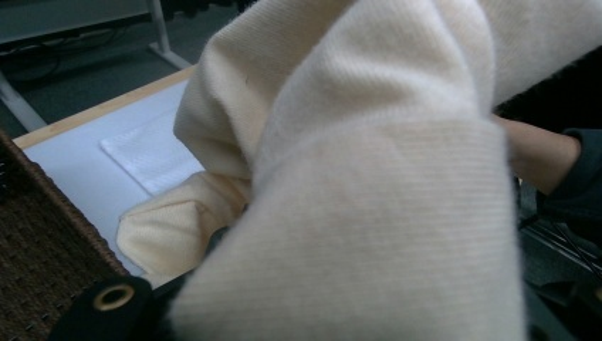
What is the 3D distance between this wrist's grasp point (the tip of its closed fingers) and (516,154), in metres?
0.314

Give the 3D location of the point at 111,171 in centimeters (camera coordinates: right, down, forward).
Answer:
(-23.6, 0.0, 38.2)

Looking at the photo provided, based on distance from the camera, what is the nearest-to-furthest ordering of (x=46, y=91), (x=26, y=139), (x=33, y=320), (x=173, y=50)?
(x=33, y=320) → (x=26, y=139) → (x=46, y=91) → (x=173, y=50)

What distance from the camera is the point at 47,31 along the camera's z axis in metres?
1.314

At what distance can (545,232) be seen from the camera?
3.766 ft

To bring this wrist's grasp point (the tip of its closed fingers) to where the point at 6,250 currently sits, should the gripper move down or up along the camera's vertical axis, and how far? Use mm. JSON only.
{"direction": "down", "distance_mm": 70}

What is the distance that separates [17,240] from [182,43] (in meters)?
1.837

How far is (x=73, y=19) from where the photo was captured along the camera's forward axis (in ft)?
4.439

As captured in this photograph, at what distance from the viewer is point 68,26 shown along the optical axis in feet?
4.474

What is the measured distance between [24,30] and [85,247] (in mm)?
1472

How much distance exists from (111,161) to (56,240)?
117 mm

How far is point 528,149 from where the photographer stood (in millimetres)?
327

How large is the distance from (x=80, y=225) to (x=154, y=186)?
17.5 cm

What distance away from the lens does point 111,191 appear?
1.192 ft

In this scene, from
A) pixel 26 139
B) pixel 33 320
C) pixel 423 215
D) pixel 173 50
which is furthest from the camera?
pixel 173 50

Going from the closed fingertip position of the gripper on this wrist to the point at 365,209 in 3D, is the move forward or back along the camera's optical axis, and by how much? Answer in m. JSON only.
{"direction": "back", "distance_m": 0.057}

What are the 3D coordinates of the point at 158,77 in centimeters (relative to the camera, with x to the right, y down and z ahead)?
(-75.3, -49.2, 161.6)

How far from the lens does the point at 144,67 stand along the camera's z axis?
1.658 meters

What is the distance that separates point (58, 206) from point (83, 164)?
207mm

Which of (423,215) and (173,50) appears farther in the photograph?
(173,50)

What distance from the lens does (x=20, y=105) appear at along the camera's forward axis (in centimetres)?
133.4

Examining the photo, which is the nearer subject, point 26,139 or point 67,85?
point 26,139

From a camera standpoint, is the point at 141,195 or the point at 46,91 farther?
the point at 46,91

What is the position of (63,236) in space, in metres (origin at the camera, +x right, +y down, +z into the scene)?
(-0.245, 0.067, 0.314)

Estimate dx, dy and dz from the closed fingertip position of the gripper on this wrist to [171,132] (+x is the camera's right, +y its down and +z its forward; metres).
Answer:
(-0.194, -0.061, 0.322)

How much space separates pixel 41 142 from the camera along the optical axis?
399 millimetres
